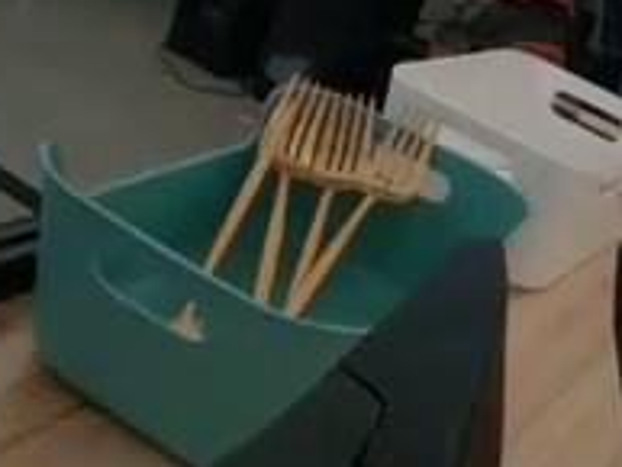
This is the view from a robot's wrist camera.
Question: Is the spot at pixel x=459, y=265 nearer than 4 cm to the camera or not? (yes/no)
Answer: No.

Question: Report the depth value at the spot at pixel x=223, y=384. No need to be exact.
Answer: 33 cm.

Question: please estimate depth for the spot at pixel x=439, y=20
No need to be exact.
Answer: 331 cm.

